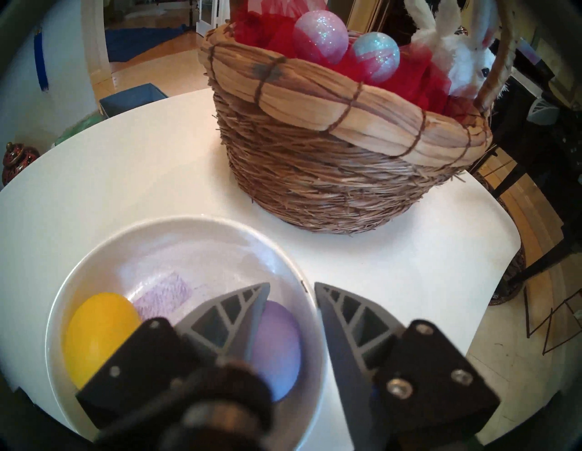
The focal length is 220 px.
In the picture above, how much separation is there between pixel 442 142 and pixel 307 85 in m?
0.073

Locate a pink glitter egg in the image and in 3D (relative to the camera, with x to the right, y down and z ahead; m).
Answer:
[321,35], at (0.020, -0.121, 0.125)

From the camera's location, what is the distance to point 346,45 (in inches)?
5.51

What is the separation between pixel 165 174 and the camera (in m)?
0.206

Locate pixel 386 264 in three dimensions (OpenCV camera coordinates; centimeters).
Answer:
(8.9, 3.7, 20.0)

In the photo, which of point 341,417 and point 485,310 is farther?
point 485,310

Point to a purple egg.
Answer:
[280, 347]

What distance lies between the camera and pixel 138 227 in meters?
0.112

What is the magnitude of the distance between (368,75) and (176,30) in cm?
425.7

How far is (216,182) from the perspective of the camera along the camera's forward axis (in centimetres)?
21.3

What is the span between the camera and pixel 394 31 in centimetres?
345.7

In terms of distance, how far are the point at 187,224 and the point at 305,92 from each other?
3.63 inches

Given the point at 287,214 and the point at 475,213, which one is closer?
the point at 287,214

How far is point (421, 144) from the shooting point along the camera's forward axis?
0.103 metres

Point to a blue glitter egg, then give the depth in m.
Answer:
(377,56), 0.144 m

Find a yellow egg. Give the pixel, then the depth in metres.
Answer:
(100, 334), 0.082 metres

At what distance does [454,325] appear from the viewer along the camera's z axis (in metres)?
0.177

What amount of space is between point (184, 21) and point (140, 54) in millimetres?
1418

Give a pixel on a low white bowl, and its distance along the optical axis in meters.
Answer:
(188, 226), 0.123 meters

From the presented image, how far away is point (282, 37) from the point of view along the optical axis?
0.147 m

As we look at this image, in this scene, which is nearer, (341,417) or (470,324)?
(341,417)

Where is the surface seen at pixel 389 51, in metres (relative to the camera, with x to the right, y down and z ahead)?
(0.073, -0.129, 0.143)
